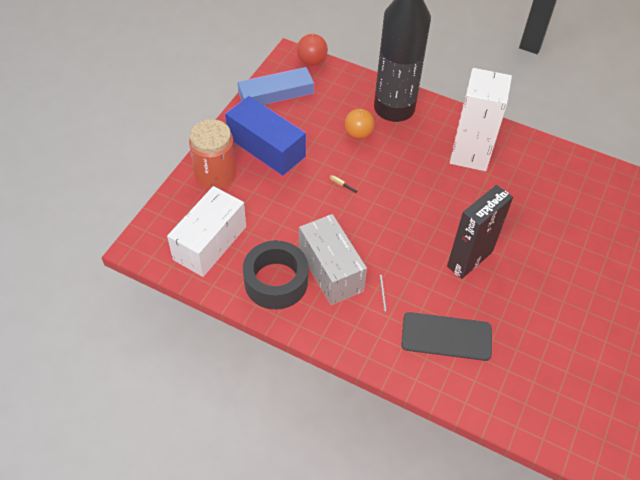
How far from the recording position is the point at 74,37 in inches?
120.71

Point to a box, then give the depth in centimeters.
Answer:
(479,231), 123.0 centimeters

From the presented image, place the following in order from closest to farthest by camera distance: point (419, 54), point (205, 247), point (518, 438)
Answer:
point (518, 438), point (205, 247), point (419, 54)

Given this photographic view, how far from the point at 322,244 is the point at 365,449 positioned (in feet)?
3.298

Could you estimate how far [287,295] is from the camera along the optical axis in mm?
1267

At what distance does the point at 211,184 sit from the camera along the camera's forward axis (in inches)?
56.25

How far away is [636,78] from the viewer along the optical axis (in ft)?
9.845

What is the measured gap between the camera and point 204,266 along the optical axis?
131.7cm

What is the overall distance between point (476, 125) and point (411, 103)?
18.2 centimetres

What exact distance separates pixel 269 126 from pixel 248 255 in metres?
0.287

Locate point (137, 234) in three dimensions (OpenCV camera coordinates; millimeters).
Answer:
(-335, -10, 1383)

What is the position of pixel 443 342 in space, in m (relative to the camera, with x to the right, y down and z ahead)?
(0.206, 0.171, 1.259)

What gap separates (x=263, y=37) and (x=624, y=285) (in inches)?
83.44

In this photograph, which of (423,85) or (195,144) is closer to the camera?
(195,144)

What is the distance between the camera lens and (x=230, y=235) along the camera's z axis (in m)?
1.353

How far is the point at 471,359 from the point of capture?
49.27 inches

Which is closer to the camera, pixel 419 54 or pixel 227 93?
pixel 419 54

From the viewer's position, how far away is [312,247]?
1283 mm
